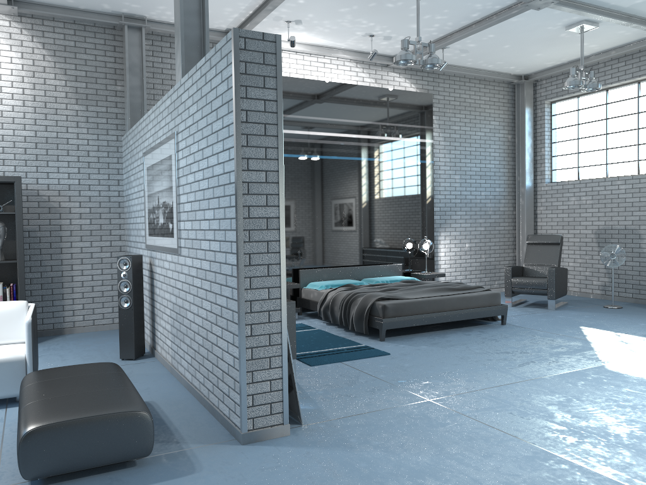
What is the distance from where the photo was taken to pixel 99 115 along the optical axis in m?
7.17

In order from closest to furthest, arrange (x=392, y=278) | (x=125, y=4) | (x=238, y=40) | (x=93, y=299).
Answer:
(x=238, y=40) → (x=125, y=4) → (x=93, y=299) → (x=392, y=278)

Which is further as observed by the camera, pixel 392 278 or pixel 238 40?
pixel 392 278

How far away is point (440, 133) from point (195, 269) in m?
6.60

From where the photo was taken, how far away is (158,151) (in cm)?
525

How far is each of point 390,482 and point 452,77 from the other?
27.3 ft

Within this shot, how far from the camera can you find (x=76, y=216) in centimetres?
707

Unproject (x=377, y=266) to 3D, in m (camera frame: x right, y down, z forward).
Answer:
(0.86, 0.38, 8.84)

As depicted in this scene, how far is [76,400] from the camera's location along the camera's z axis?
319 cm

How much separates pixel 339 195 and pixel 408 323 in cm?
288

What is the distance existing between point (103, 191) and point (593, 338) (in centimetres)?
617

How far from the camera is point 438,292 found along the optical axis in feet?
23.1

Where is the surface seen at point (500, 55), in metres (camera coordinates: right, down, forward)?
(2.88, -3.02, 9.06)

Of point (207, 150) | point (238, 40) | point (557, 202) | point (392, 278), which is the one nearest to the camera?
point (238, 40)

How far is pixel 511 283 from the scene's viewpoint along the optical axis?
8.62 metres

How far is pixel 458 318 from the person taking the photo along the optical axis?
6761 mm

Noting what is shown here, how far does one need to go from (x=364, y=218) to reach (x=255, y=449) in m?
5.89

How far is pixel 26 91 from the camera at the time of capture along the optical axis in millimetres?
6780

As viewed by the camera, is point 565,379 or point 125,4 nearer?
point 565,379

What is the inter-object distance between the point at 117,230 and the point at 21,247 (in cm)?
127

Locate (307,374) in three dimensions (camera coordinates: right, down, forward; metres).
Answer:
(-0.14, 1.17, 4.95)

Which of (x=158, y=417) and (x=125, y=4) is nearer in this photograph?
(x=158, y=417)

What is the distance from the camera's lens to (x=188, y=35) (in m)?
4.67
